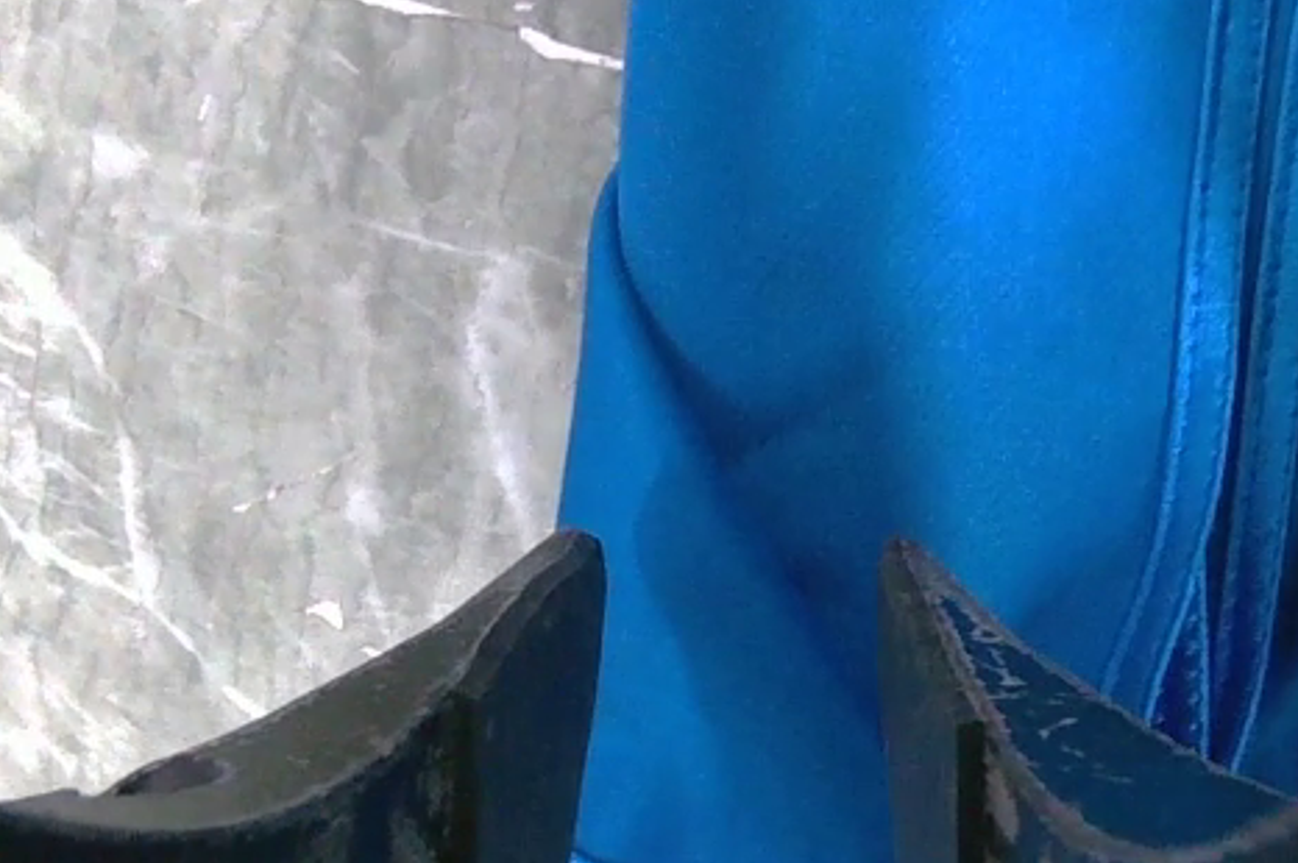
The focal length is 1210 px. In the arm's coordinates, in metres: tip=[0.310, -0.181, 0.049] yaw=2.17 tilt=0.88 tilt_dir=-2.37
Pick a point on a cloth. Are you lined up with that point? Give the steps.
Cloth: pixel (1079, 18)
Where the gripper would land if lowered vertically: (778, 531)
Offset right in the image ≈ 0.041 m
Offset up in the image ≈ 0.072 m
Image right, in the arm's axes = (cos(yaw), sin(yaw)) = (cos(2.17), sin(2.17)) = (-0.564, 0.826)
Image up, in the arm's axes = (-sin(yaw), cos(yaw)) = (-0.826, -0.564)
Move = offset right × image right + offset up × image up = 0.041 × (-0.564, 0.826) + 0.072 × (-0.826, -0.564) = (-0.083, -0.007) m
New position = tip + move = (0.310, -0.181) + (-0.083, -0.007) = (0.227, -0.188) m
Length of the move = √((-0.083)² + (-0.007)²) = 0.083 m
Lined up (within 0.02 m)? 0.083 ≥ 0.02, so no
